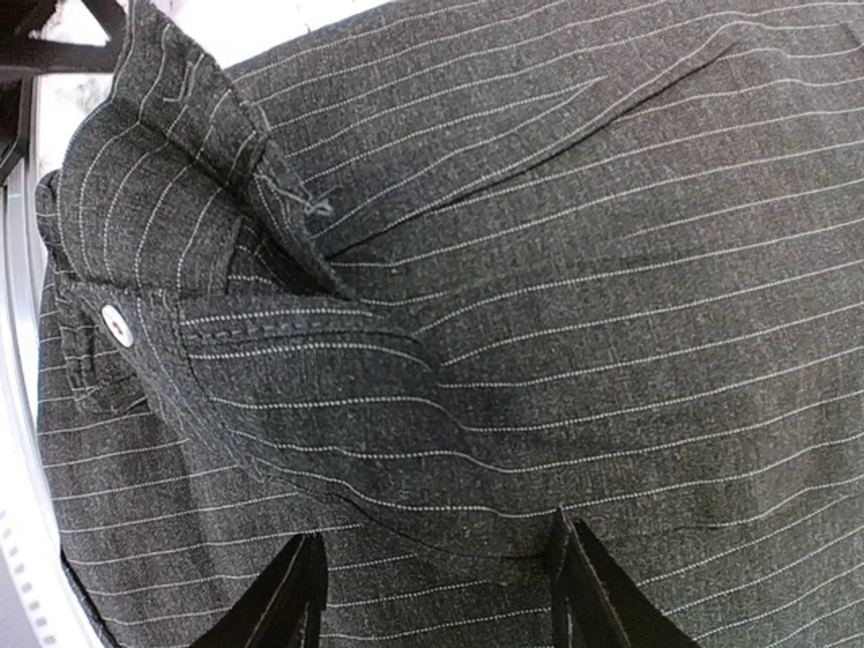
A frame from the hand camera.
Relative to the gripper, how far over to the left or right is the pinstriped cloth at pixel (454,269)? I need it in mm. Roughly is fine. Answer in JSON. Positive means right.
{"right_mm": 8}
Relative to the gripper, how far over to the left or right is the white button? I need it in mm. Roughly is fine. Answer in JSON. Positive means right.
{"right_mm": -73}
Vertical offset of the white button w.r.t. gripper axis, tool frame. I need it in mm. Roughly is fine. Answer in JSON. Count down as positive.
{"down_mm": -46}
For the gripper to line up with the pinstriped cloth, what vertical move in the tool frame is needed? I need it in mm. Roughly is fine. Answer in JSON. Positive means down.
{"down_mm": -47}
